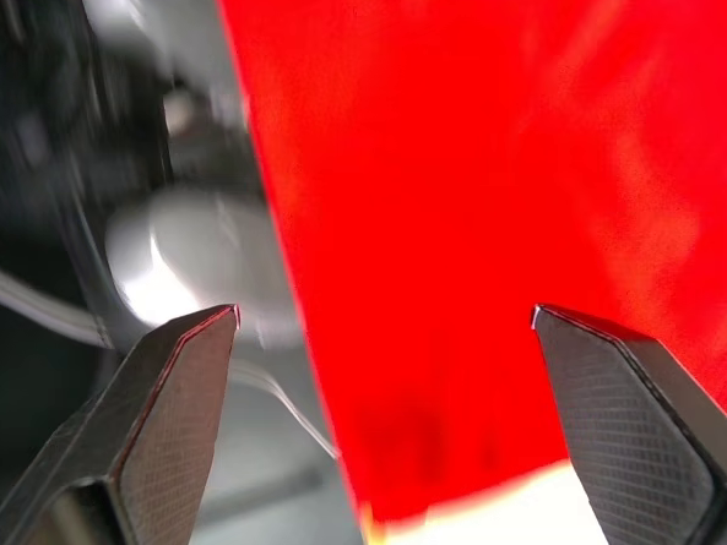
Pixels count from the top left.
How far away does pixel x=669, y=404 sit from the point where this was shot in metres? Roughly is fine. Use a full sentence. In camera coordinates, pixel x=669, y=404 has a depth of 0.06 m.
quick q: pixel x=376, y=48 under 0.35 m from the cam? Yes.
So which is further, pixel x=222, y=352 or pixel x=596, y=80? Use a full sentence. Of pixel x=222, y=352 and pixel x=596, y=80, the one sitting further away is pixel x=596, y=80.
Pixel x=580, y=1 and pixel x=585, y=469: which one is nearer to the camera? Use a full sentence. In the depth comparison of pixel x=580, y=1 and pixel x=585, y=469, the closer one is pixel x=585, y=469.
the depth at pixel x=419, y=296 in metres? Roughly is fine. Use a full sentence. The camera is separated from pixel x=419, y=296 by 0.15 m.
Let me check the distance from pixel x=669, y=404 to pixel x=596, y=80. Measure in metres. Roughly is fine. Use a full sentence. From pixel x=669, y=404 to pixel x=596, y=80 it is 0.14 m.
